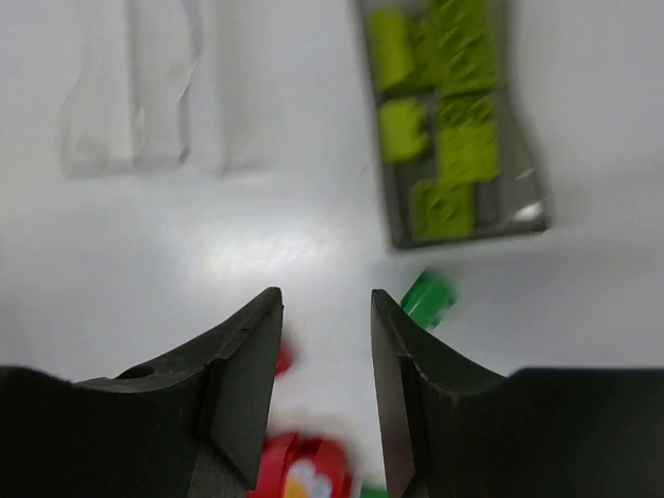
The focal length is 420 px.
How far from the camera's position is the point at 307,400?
0.942ft

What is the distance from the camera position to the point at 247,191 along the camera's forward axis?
0.954ft

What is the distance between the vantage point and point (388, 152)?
246 millimetres

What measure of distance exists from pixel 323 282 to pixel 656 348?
0.211 m

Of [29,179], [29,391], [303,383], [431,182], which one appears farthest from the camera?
[29,179]

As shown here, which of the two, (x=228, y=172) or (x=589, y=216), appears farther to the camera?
(x=228, y=172)

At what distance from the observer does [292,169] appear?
0.285 m

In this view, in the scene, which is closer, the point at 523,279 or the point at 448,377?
the point at 448,377

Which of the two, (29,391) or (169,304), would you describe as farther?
(169,304)

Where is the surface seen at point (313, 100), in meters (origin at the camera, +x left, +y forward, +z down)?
(0.012, 0.282, -0.101)

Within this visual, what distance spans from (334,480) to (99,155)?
0.279 m

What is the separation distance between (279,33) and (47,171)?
20.3 centimetres

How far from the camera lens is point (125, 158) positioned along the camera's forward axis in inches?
12.03

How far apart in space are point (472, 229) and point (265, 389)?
18.6cm

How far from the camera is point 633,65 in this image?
24.8cm

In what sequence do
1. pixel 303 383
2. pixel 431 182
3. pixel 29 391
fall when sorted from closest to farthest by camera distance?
pixel 29 391 → pixel 431 182 → pixel 303 383

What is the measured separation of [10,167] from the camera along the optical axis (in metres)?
0.322

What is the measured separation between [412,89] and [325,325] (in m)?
0.161

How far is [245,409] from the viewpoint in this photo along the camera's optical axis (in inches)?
3.79

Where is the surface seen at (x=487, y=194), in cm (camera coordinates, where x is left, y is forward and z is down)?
(-9.9, 26.3, -3.5)

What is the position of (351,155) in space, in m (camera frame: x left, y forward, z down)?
(-0.013, 0.278, -0.062)

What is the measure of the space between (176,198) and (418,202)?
0.559ft

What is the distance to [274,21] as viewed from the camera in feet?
0.934
